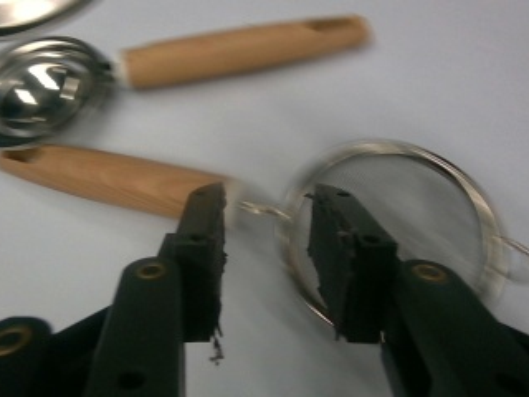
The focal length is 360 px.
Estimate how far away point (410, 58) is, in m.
0.178
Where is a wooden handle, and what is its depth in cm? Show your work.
Pixel: (243, 50)
Edges: (121, 70), (367, 29)
Size in pixels = sqrt((367 - 121)^2 + (70 - 29)^2) = 249 px
True size: about 12.0 cm
Depth = focal length * true size / size in pixels = 360 * 12.0 / 249 = 17.3 cm
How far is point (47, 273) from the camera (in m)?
0.159
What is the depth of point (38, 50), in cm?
18.6
